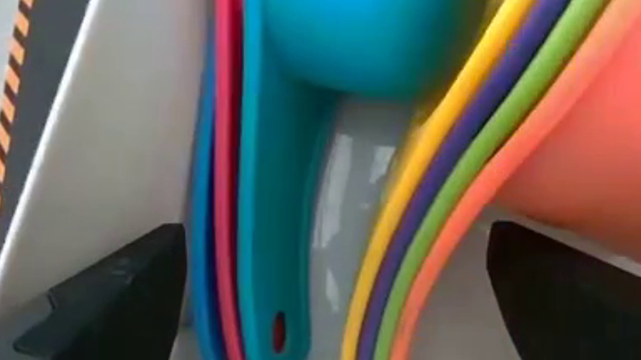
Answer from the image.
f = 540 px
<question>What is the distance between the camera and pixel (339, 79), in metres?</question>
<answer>0.096 m from the camera.</answer>
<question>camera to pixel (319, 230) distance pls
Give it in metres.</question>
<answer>0.131 m.</answer>
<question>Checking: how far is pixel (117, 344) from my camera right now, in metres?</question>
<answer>Looks like 0.074 m.</answer>
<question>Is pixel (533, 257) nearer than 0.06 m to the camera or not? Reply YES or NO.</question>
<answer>NO</answer>
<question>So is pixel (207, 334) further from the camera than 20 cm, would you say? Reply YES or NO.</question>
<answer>NO</answer>
